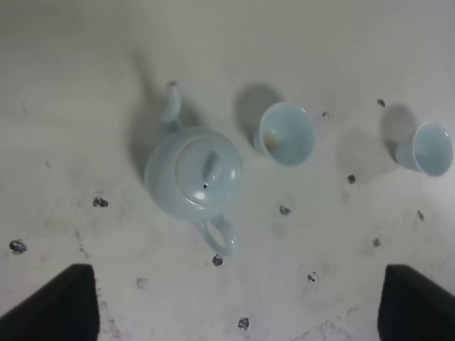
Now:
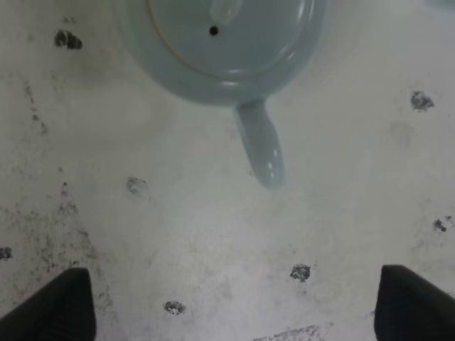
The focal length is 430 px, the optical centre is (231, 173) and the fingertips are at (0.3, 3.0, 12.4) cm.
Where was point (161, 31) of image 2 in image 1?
[183, 188]
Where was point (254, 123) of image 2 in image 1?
[220, 225]
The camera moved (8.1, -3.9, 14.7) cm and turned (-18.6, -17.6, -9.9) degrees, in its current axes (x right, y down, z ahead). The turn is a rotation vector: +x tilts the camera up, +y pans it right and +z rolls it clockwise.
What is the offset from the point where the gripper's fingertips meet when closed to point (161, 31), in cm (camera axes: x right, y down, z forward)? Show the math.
Same point in image 1: (183, 188)
Lens distortion: small
With the camera's turn undone = (183, 188) rotated by (18.6, 17.6, 9.9) degrees = (329, 46)
Shift in x = 329 - 161 = 168 px
Pixels from centre = 329 - 231 = 98 px
Depth = (focal length * move right - pixels from centre * move ahead) / shift = (430 * 8.1 - 98 * 14.7) / 168 = (3483 - 1440.6) / 168 = 2042.4 / 168 = 12.2 cm
Right of the camera = (x - centre x) * depth / focal length = (161 - 231) * 12.2 / 430 = -2.0 cm
Down from the camera = (y - centre y) * depth / focal length = (31 - 173) * 12.2 / 430 = -4.0 cm
Offset = (right, down, depth) - fingertips = (-2.0, -4.0, 12.2) - (0.3, 3.0, 12.4) = (-2.3, -7.0, -0.2) cm
If I closed now, would that point be between the fingertips? no
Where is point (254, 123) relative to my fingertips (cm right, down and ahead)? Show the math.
Same point in image 1: (220, 225)
Lens distortion: small
With the camera's turn undone = (220, 225) rotated by (18.6, 17.6, 9.9) degrees = (360, 92)
Shift in x = 360 - 254 = 106 px
Pixels from centre = 360 - 231 = 129 px
Depth = (focal length * move right - pixels from centre * move ahead) / shift = (430 * 8.1 - 129 * 14.7) / 106 = (3483 - 1896.3) / 106 = 1586.7 / 106 = 15.0 cm
Right of the camera = (x - centre x) * depth / focal length = (254 - 231) * 15.0 / 430 = 0.8 cm
Down from the camera = (y - centre y) * depth / focal length = (123 - 173) * 15.0 / 430 = -1.7 cm
Offset = (right, down, depth) - fingertips = (0.8, -1.7, 15.0) - (0.3, 3.0, 12.4) = (0.5, -4.7, 2.6) cm
If I closed now, would that point be between the fingertips? no
